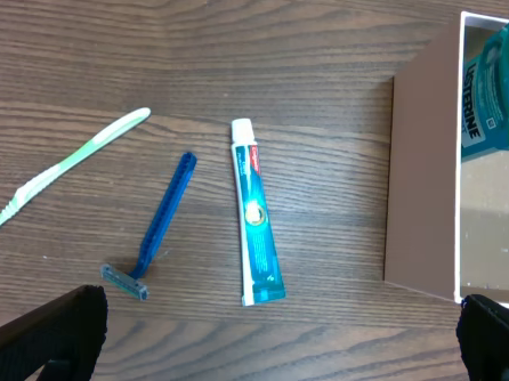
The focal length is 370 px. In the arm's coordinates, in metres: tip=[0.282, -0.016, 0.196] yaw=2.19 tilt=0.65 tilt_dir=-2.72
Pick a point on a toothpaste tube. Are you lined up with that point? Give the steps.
Toothpaste tube: pixel (263, 283)
Where the gripper would land, going straight down: (242, 265)
Offset right in the image ≈ 0.017 m
Offset up in the image ≈ -0.013 m
Image right, in the arm's axes = (cos(yaw), sin(yaw)) = (cos(2.19), sin(2.19)) = (-0.580, 0.814)
Image up, in the arm's axes = (-sin(yaw), cos(yaw)) = (-0.814, -0.580)
Move = offset right · image right + offset up · image up = 0.017 · (-0.580, 0.814) + (-0.013) · (-0.814, -0.580) = (0.001, 0.021) m
Goal = tip + move = (0.282, -0.016) + (0.001, 0.021) = (0.283, 0.005) m
Length of the move = √(0.001² + 0.021²) = 0.021 m
Lined up (within 0.02 m)? 0.021 ≥ 0.02, so no
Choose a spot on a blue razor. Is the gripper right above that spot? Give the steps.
Blue razor: pixel (128, 282)
Where the gripper would land, going straight down: (242, 265)
Offset right in the image ≈ -0.082 m
Offset up in the image ≈ -0.012 m
Image right, in the arm's axes = (cos(yaw), sin(yaw)) = (cos(2.19), sin(2.19)) = (-0.580, 0.814)
Image up, in the arm's axes = (-sin(yaw), cos(yaw)) = (-0.814, -0.580)
Move = offset right · image right + offset up · image up = -0.082 · (-0.580, 0.814) + (-0.012) · (-0.814, -0.580) = (0.057, -0.060) m
Goal = tip + move = (0.282, -0.016) + (0.057, -0.060) = (0.339, -0.076) m
Length of the move = √(0.057² + (-0.060)²) = 0.083 m
Lined up (within 0.02 m)? 0.083 ≥ 0.02, so no
